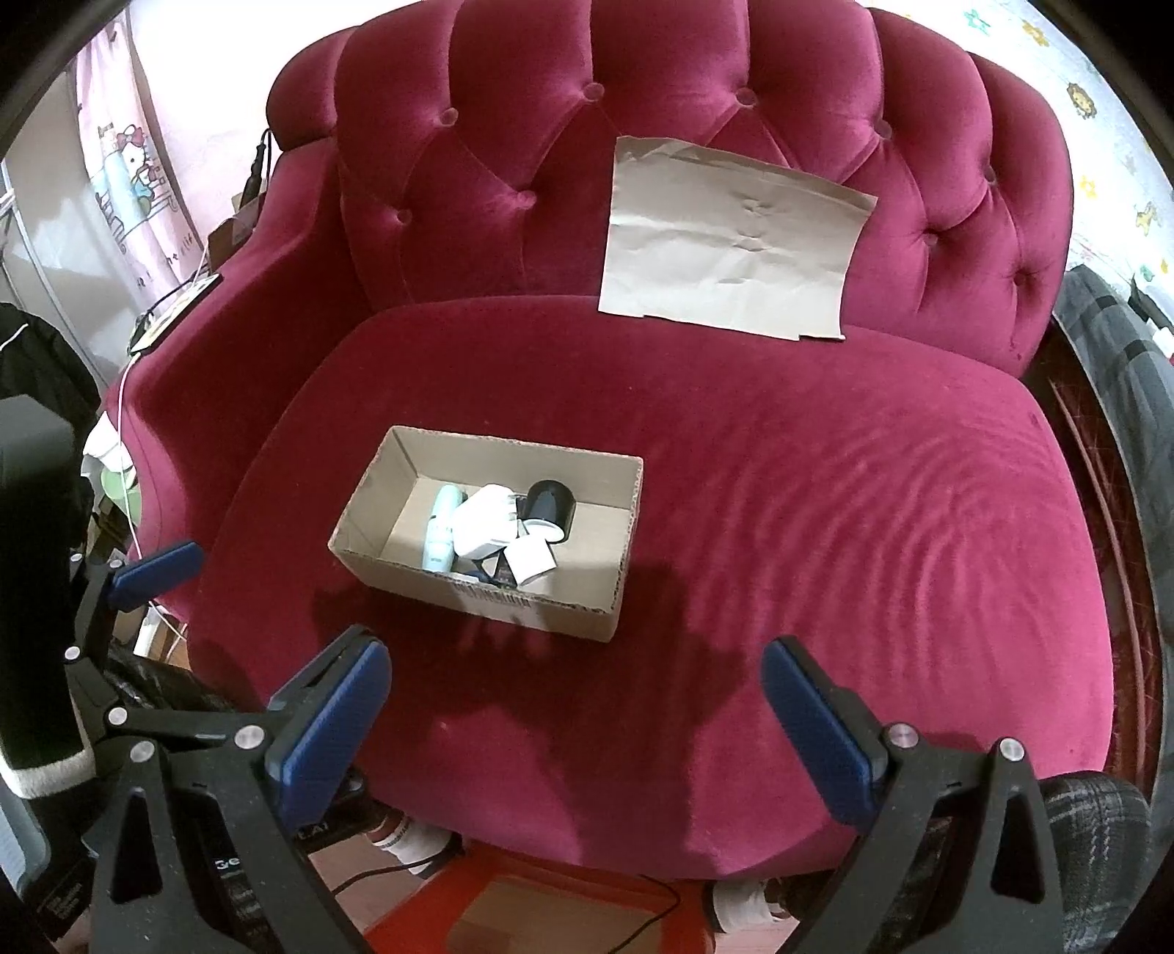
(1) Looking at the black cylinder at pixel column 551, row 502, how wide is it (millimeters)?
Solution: 42 millimeters
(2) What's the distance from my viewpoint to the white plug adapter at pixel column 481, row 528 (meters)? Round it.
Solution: 0.32 meters
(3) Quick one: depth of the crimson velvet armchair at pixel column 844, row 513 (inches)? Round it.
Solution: 14 inches
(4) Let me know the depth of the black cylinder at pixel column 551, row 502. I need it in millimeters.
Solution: 341 millimeters
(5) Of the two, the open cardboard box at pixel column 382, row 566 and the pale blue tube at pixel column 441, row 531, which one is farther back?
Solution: The pale blue tube
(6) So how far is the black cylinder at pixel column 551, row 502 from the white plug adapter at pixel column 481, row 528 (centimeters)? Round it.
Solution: 6 centimeters
